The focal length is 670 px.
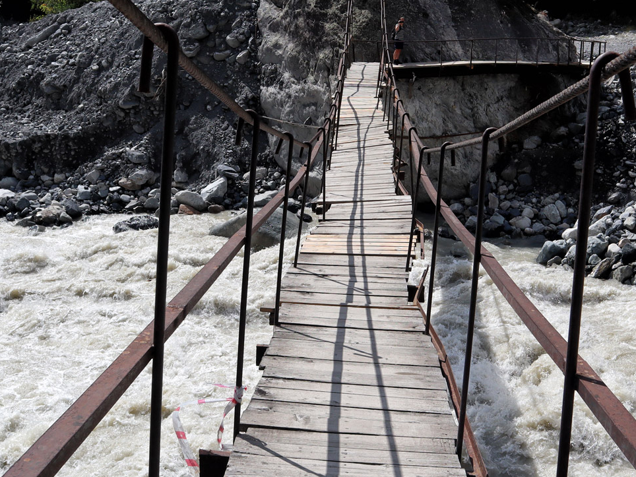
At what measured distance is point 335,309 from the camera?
4.55m

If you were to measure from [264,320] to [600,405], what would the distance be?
659 cm

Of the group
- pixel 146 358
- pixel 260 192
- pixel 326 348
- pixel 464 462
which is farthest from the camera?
pixel 260 192

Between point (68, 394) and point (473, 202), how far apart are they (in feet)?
31.4

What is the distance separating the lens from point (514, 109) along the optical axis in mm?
15206

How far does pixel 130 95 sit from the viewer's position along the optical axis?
1675 cm

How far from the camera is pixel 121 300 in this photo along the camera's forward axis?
8.93 metres

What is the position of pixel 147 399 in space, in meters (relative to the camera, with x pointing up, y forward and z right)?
(-1.46, 6.43, -1.55)

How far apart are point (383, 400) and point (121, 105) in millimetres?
14849

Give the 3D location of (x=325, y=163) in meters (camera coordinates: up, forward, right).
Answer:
(0.92, 8.13, 0.10)

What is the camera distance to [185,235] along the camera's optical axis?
11.5m

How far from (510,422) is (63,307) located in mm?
5568

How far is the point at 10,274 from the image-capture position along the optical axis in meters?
9.73

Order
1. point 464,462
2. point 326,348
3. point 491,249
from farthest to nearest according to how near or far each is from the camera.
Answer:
1. point 491,249
2. point 326,348
3. point 464,462

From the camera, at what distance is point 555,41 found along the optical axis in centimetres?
1868

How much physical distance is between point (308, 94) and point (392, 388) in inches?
542

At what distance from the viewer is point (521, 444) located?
5838 mm

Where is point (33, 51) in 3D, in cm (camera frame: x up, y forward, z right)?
(546, 1965, -819)

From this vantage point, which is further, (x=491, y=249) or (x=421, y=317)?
(x=491, y=249)

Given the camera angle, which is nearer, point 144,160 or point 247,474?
point 247,474

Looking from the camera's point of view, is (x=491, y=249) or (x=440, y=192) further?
(x=491, y=249)

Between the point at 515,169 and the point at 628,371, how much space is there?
8.30 metres

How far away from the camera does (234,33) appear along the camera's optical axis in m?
18.8
